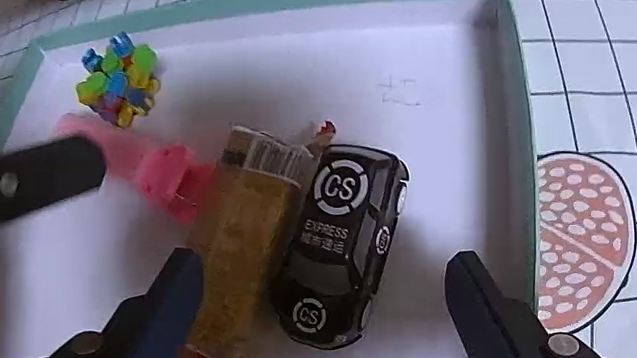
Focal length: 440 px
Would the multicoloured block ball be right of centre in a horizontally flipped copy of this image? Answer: Yes
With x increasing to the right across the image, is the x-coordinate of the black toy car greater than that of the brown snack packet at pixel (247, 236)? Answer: Yes
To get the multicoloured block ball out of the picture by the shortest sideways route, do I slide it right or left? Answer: Left
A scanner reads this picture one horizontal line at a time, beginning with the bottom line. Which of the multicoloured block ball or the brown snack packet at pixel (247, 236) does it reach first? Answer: The brown snack packet
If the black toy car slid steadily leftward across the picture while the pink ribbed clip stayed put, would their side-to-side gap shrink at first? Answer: Yes
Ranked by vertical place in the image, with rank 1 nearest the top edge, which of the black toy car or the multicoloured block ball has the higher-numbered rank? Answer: The black toy car
